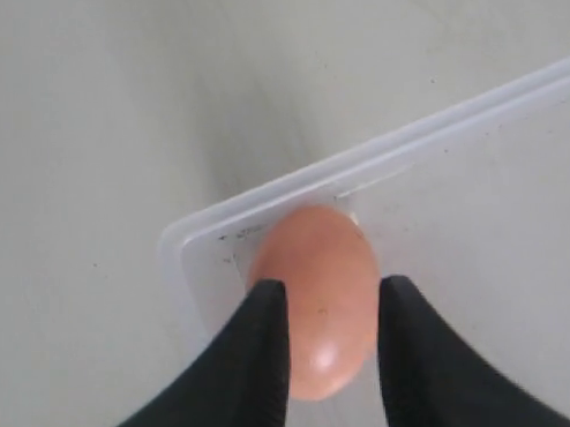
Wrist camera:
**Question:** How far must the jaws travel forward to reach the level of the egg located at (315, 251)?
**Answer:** Along the tool axis, the egg sits beyond the tool tip by 1.7 inches.

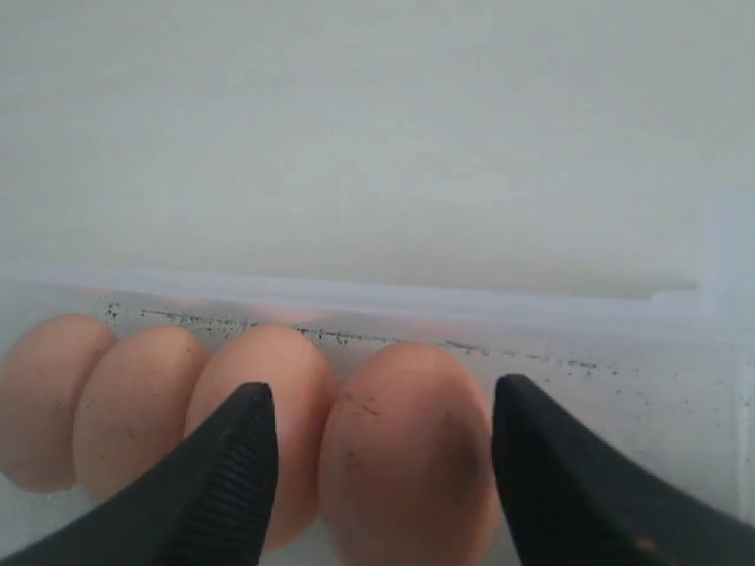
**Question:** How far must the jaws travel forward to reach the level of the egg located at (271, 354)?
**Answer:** Along the tool axis, the egg located at (271, 354) sits beyond the tool tip by 1.1 inches.

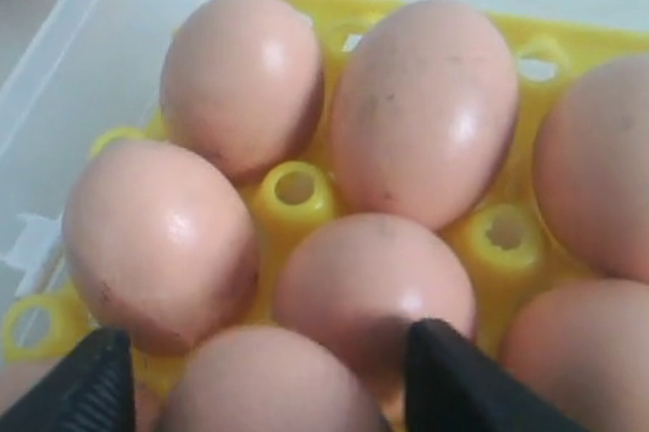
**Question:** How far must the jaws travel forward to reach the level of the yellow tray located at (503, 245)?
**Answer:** Along the tool axis, the yellow tray sits beyond the tool tip by 1.5 inches.

